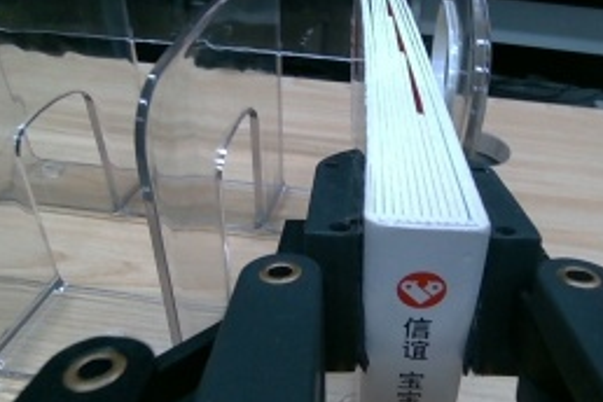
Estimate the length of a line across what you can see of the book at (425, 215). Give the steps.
Physical size ≈ 1.7 cm
Edge pixels: (364, 216), (483, 215)
Size in the image = sqrt((483 - 364)^2 + (216 - 215)^2) = 119 px
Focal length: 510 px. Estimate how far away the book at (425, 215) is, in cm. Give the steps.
Distance from the camera = focal length * physical size / size in the image = 510 * 1.7 / 119 = 7.3 cm
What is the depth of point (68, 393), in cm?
5.4
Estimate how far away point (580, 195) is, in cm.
31.3
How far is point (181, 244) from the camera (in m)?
0.154
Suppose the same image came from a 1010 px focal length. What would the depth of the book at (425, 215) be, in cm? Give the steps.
Distance from the camera = focal length * physical size / size in the image = 1010 * 1.7 / 119 = 14.4 cm
